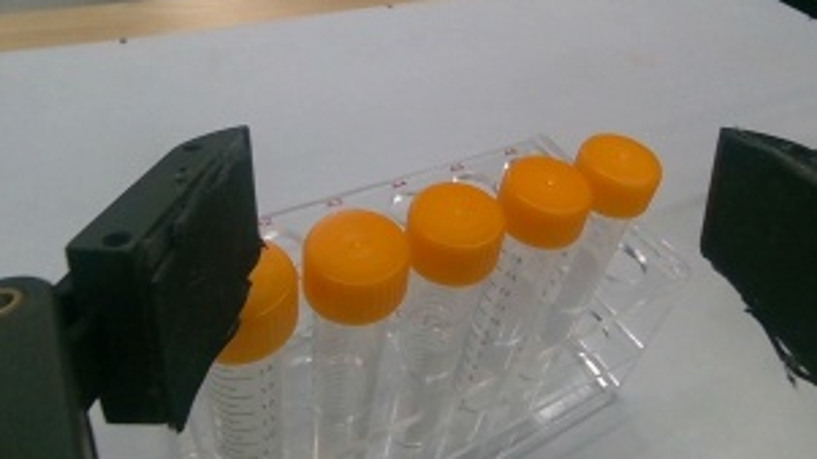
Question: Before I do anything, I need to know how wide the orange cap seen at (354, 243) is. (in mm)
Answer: 19 mm

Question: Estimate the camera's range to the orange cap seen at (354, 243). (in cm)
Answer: 11.3 cm

